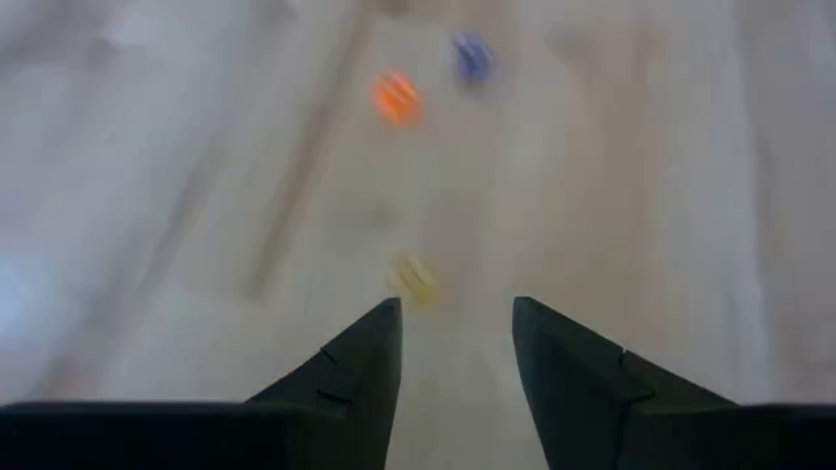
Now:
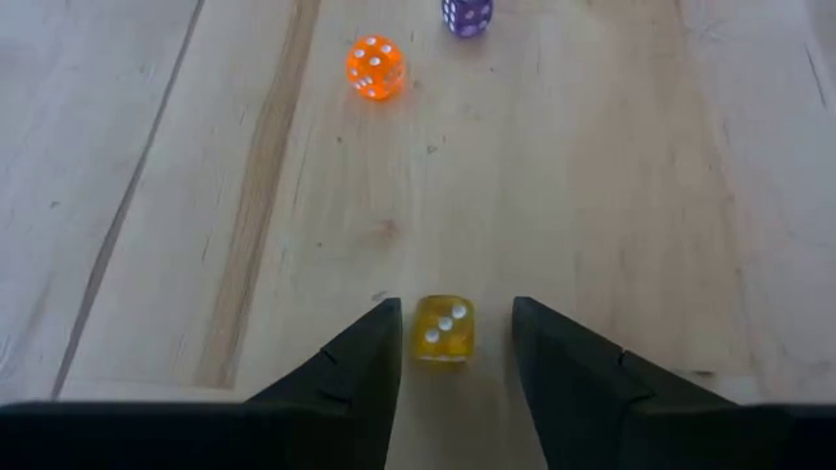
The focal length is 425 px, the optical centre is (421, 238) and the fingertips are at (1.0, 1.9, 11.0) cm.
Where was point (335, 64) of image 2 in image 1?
[368, 91]
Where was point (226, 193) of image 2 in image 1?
[273, 177]
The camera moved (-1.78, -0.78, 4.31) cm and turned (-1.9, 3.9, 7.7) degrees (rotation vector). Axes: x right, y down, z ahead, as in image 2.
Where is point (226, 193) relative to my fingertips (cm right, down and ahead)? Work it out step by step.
Match in image 1: (273, 177)
Lens distortion: small
With the camera's turn undone = (273, 177) rotated by (1.9, -3.9, -7.7) degrees = (231, 184)
Shift in y = 184 - 193 = -9 px, too small to triangulate
Depth ≈ 12.6 cm
Right of the camera = (x - centre x) * depth / focal length = (226 - 421) * 12.6 / 425 = -5.8 cm
Down from the camera = (y - centre y) * depth / focal length = (193 - 238) * 12.6 / 425 = -1.3 cm
From the fingertips = (right, down, depth) - fingertips = (-5.8, -1.3, 12.6) - (1.0, 1.9, 11.0) = (-6.8, -3.2, 1.6) cm
Would the fingertips close on that exact spot? no
